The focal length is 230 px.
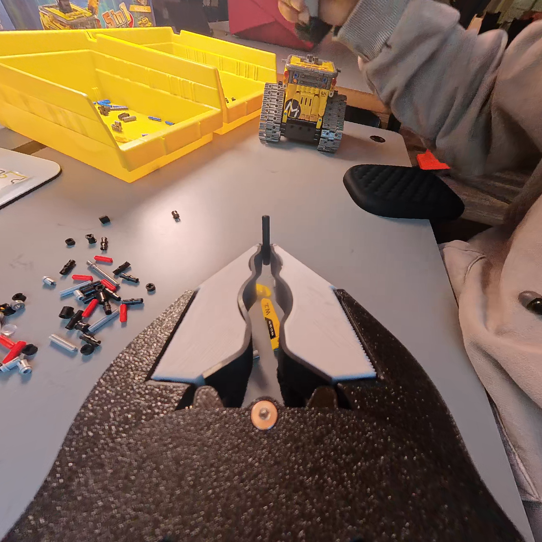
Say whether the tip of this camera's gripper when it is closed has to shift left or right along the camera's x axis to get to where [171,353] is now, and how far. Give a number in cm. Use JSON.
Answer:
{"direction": "left", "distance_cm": 3.1}

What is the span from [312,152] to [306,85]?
0.10 meters

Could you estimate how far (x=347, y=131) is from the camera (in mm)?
533

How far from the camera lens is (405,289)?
25.0 centimetres

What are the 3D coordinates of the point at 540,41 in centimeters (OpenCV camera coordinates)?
(30.2, -25.6, 25.4)

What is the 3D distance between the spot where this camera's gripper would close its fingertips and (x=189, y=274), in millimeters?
114

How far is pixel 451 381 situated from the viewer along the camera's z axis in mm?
191

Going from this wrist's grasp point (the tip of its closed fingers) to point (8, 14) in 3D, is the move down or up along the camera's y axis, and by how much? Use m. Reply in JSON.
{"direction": "up", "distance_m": 0.393}

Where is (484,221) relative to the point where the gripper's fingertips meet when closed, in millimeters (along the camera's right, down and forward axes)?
(444, -89, 320)

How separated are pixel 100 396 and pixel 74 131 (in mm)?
356

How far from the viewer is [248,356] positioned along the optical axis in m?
0.07

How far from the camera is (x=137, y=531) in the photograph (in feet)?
0.12

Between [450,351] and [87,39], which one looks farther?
[87,39]

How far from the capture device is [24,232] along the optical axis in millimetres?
238

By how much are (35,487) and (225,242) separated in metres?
0.22

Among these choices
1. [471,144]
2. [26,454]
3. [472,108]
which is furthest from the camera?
[471,144]

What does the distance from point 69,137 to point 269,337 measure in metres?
0.36

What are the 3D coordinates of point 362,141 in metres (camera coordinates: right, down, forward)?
(0.203, -0.286, 0.503)

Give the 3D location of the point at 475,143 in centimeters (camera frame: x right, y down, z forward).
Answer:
(30.8, -19.2, 34.3)

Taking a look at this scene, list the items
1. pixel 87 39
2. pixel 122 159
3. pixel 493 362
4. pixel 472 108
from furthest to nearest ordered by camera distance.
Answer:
1. pixel 87 39
2. pixel 472 108
3. pixel 122 159
4. pixel 493 362

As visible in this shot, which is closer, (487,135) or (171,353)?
(171,353)

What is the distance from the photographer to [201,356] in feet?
0.23

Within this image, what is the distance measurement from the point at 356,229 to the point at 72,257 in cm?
32.3

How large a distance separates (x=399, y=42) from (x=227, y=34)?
0.83 m

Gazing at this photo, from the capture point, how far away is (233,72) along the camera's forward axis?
1.732ft

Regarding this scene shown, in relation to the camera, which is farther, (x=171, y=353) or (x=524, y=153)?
(x=524, y=153)

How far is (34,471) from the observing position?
130mm
